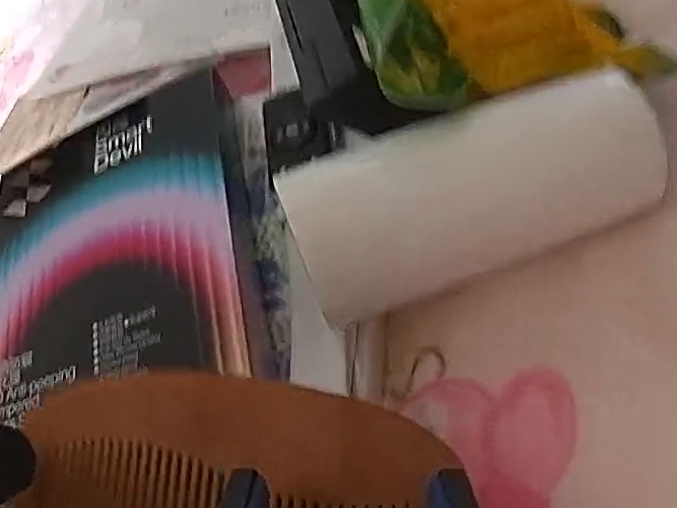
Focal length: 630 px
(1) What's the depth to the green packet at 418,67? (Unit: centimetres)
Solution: 15.3 centimetres.
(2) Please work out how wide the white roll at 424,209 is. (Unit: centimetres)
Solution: 4.1 centimetres.
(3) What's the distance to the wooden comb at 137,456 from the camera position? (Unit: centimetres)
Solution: 14.0 centimetres.
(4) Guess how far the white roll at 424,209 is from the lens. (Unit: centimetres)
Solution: 14.7 centimetres.
